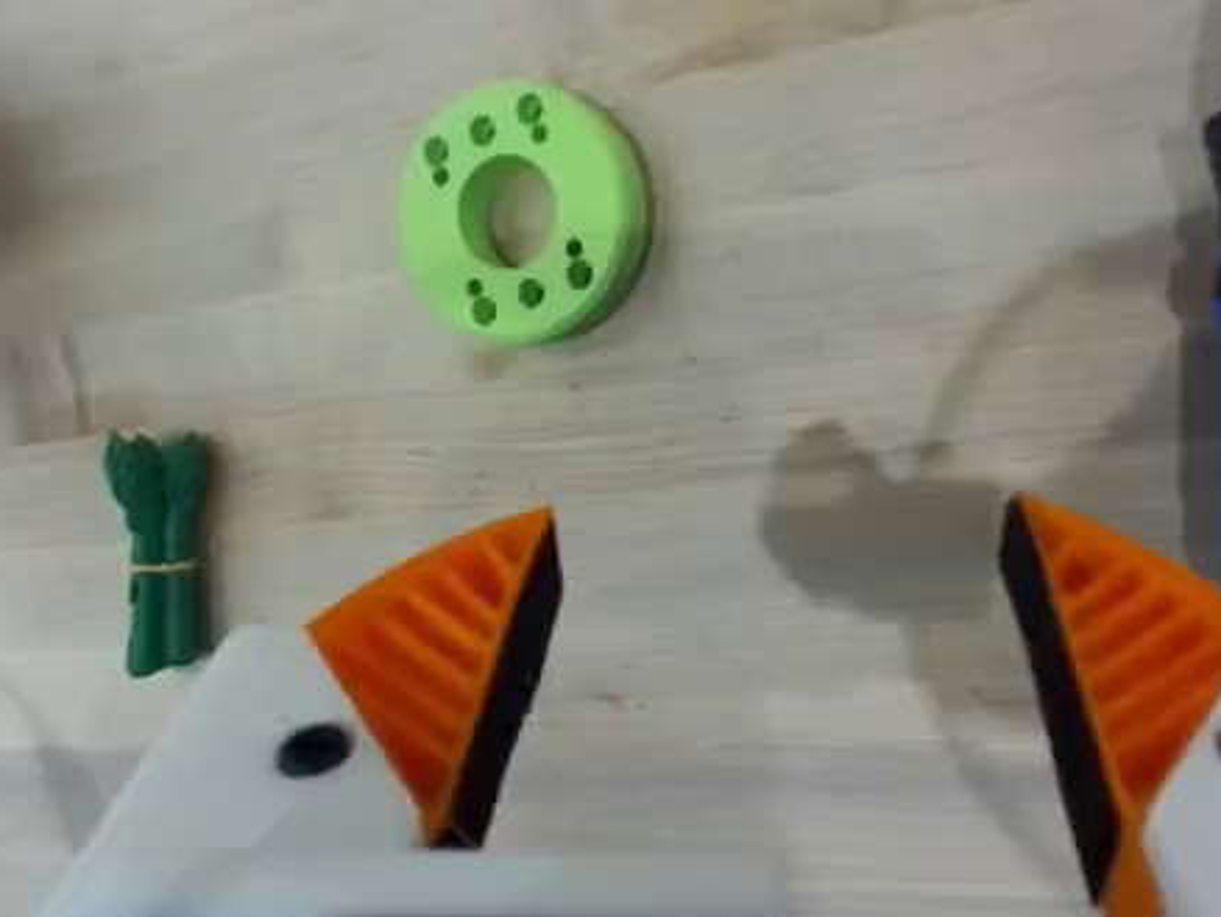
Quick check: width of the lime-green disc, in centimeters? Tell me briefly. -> About 9.1 cm across.
